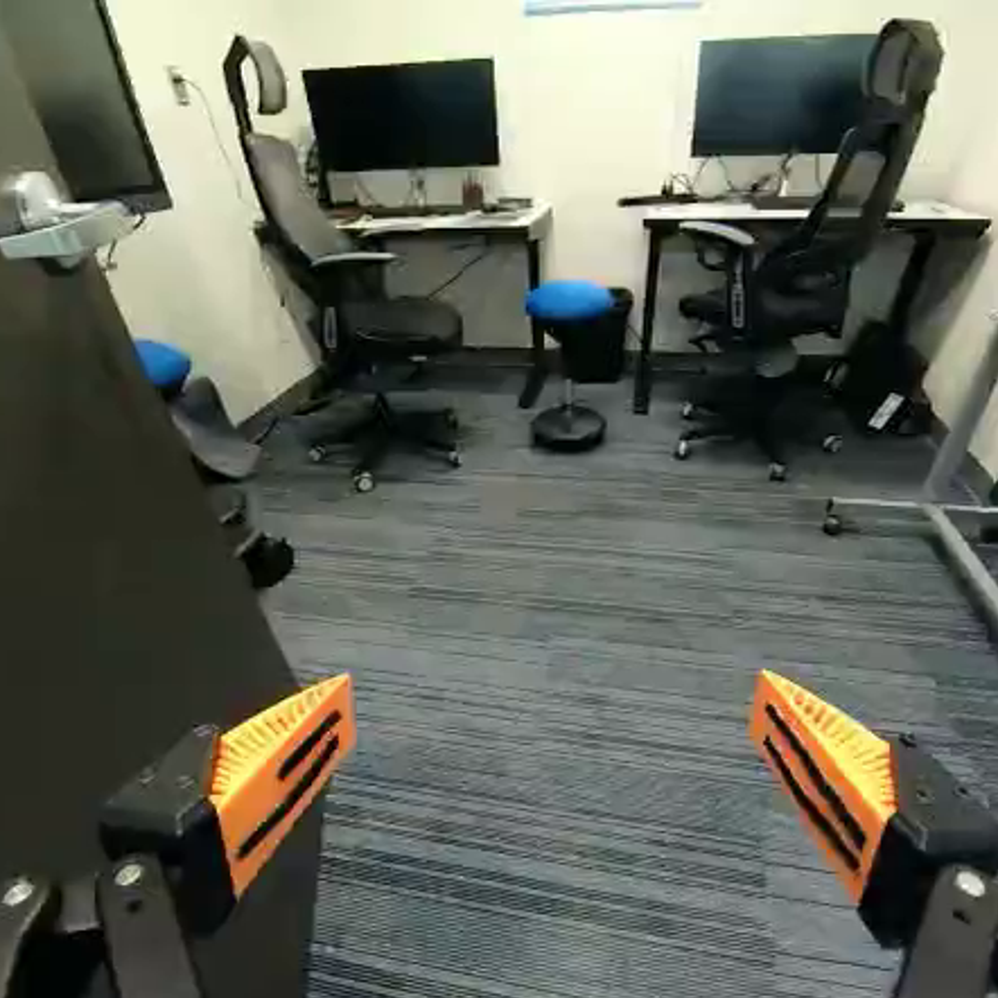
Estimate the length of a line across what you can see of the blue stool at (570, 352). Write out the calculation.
Actual span ≈ 60.8 cm
Opposite edges: (570, 281), (570, 450)
Span in pixels = 450 - 281 = 169 px
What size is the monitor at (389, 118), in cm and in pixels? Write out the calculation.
Actual span ≈ 79.0 cm
Opposite edges: (315, 123), (495, 111)
Span in pixels = √((495 - 315)² + (123 - 111)²) = 180 px
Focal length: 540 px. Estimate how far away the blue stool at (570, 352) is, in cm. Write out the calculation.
Depth = focal length · actual span / span in pixels = 540 · 60.8 / 169 = 194.3 cm
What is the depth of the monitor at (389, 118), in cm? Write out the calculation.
Depth = focal length · actual span / span in pixels = 540 · 79.0 / 180 = 237.0 cm
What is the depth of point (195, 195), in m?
2.001
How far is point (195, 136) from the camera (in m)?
1.959
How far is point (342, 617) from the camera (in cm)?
150.9
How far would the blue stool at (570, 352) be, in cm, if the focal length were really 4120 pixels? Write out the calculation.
Depth = focal length · actual span / span in pixels = 4120 · 60.8 / 169 = 1482.2 cm
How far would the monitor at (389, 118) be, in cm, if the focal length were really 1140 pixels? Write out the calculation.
Depth = focal length · actual span / span in pixels = 1140 · 79.0 / 180 = 500.3 cm
